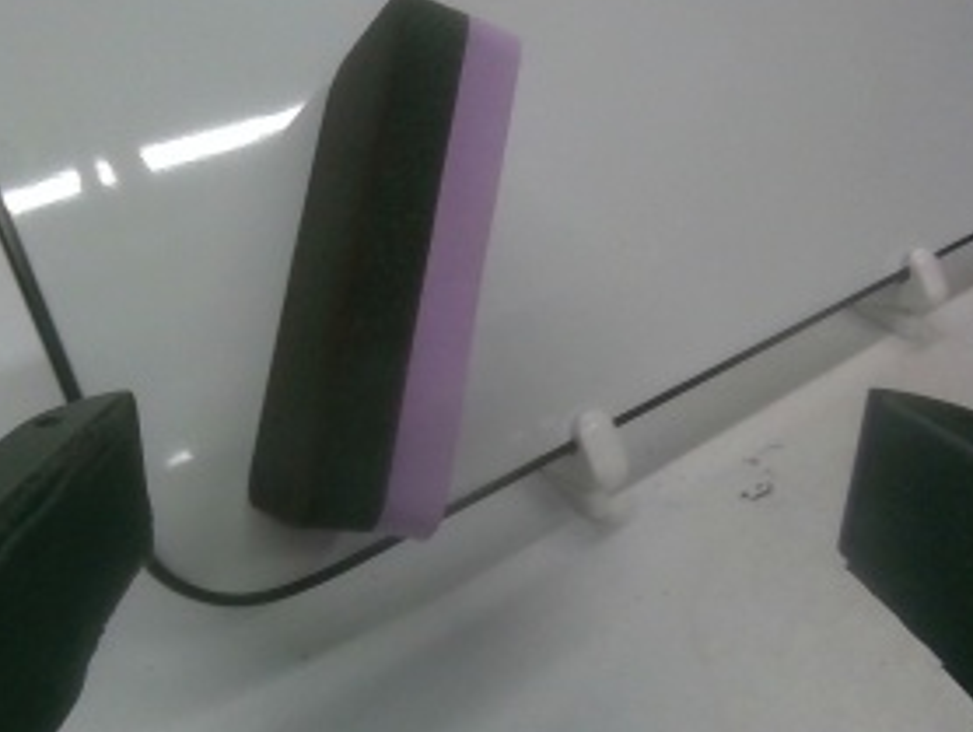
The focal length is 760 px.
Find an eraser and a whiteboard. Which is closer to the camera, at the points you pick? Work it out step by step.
Eraser: at (365, 387), depth ≈ 14.5 cm
Whiteboard: at (768, 134), depth ≈ 25.5 cm
Compare the depths: 14.5 < 25.5
Closer: eraser
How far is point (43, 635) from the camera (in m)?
0.069
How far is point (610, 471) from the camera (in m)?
0.216
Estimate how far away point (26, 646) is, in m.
0.066
